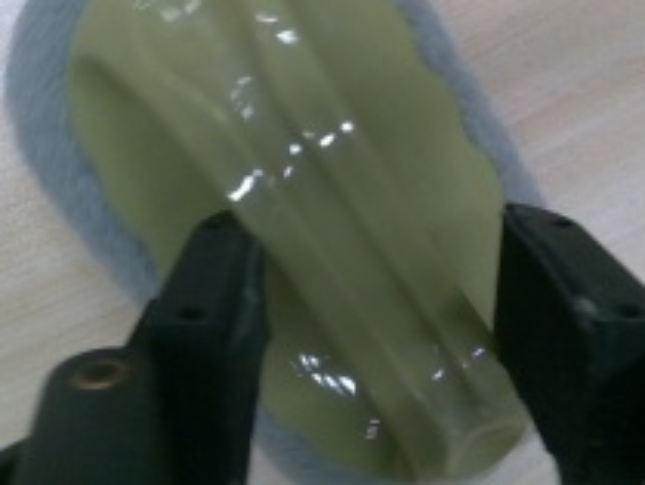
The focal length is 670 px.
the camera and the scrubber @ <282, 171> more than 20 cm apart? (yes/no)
no
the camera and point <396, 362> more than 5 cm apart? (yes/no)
yes
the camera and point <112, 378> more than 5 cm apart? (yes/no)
yes
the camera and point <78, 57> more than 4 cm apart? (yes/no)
yes
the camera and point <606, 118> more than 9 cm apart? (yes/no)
yes
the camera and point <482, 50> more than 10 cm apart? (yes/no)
yes
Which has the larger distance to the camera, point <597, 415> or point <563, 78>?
point <563, 78>
